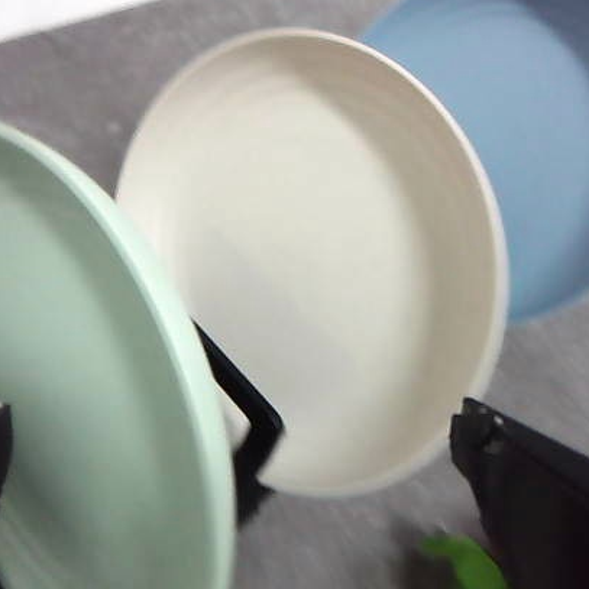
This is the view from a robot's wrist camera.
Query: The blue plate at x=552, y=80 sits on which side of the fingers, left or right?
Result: Right
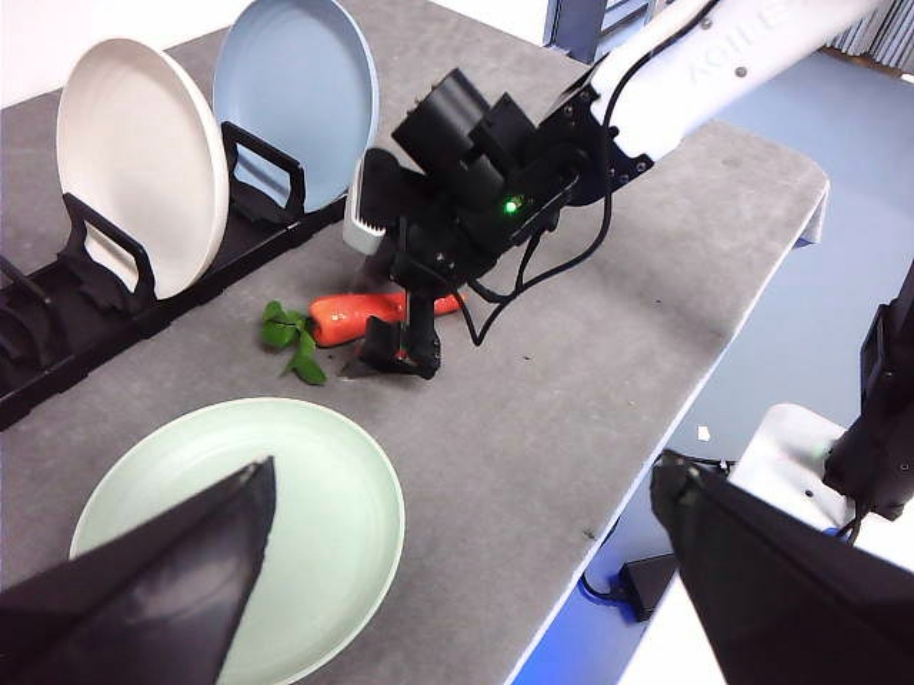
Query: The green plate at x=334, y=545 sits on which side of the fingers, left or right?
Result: Left
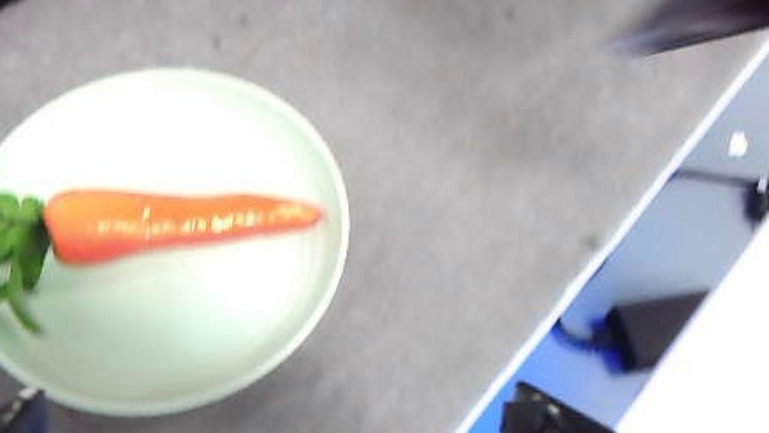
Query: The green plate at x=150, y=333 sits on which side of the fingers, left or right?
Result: Left
